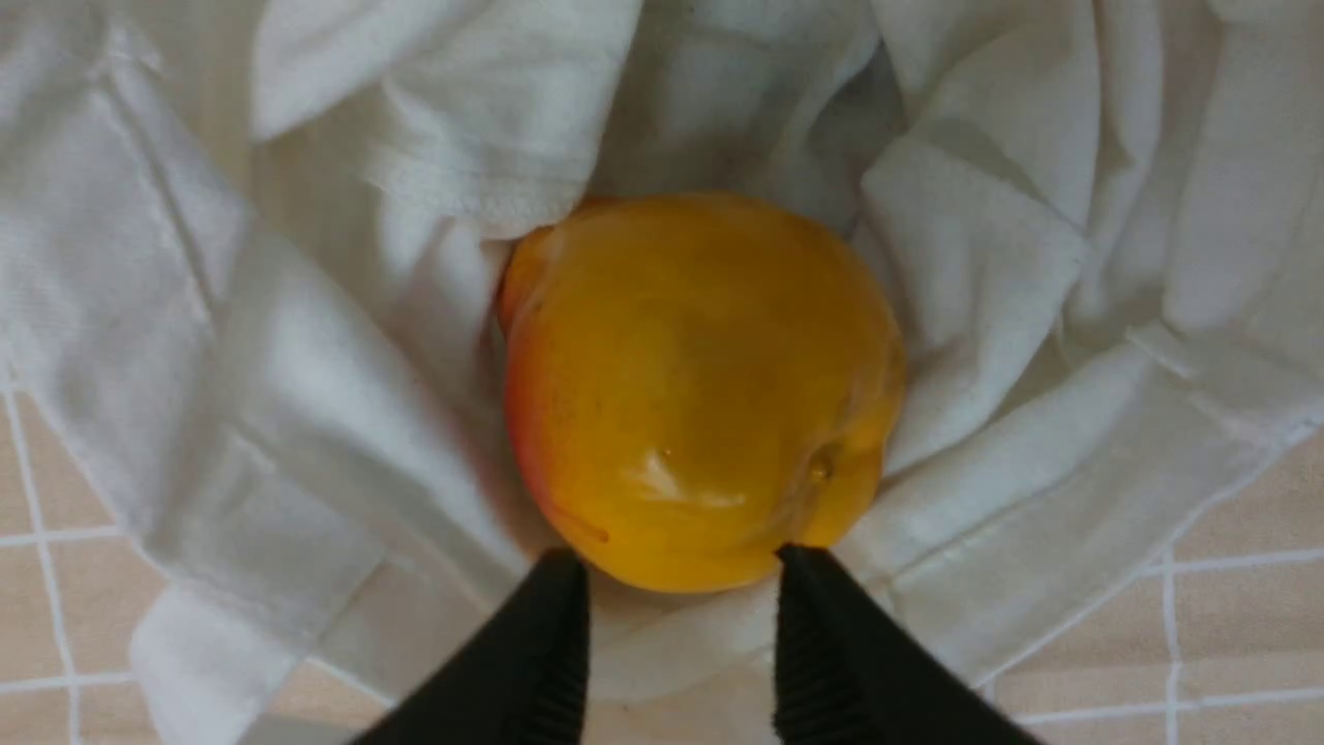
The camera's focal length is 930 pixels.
Operator: The orange fruit at (705, 363) width in mm?
Robot: 77 mm
Operator: Tell me the distance from the viewpoint to the white bag at (287, 161). Give it in mm.
Robot: 160 mm
Operator: Can you tell how far the orange fruit at (705, 363) is from the camera in mm?
Robot: 153 mm
